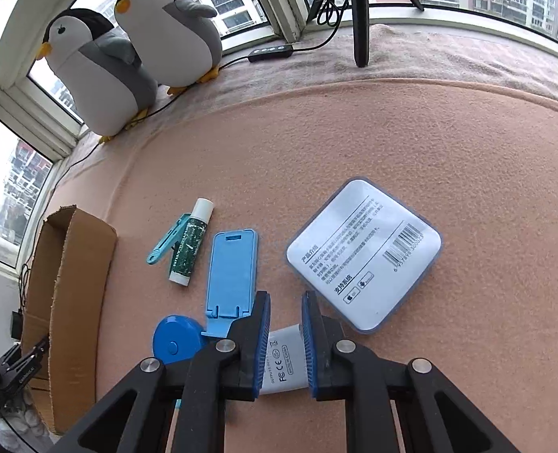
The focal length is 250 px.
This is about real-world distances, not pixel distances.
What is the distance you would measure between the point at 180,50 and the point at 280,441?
1.437 feet

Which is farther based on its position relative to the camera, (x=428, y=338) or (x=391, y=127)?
(x=391, y=127)

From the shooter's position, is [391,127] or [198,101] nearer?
[391,127]

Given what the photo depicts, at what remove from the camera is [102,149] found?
0.400m

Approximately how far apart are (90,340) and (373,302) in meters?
0.269

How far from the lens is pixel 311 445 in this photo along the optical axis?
0.106 meters

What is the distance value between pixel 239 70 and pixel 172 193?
215 mm

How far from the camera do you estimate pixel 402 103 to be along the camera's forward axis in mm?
184

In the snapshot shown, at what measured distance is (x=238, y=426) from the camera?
124 millimetres

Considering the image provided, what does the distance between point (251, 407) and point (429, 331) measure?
0.392 ft

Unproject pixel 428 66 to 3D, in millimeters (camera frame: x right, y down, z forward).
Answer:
(164, -180, 195)

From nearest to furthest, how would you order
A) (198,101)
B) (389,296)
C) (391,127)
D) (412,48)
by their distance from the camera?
1. (389,296)
2. (391,127)
3. (412,48)
4. (198,101)

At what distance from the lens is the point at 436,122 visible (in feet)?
0.538

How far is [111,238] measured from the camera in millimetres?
233

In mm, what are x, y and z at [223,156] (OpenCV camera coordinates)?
(-53, -68, 229)

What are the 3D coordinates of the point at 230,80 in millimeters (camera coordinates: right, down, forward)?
(-69, -205, 301)

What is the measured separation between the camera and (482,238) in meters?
0.120

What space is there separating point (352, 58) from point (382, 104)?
10.0cm

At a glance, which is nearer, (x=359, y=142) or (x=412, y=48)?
(x=359, y=142)

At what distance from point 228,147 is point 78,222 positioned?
0.567 feet

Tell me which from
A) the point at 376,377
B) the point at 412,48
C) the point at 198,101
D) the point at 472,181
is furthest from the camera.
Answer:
the point at 198,101

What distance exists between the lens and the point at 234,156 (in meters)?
0.223

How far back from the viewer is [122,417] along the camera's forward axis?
0.045 m
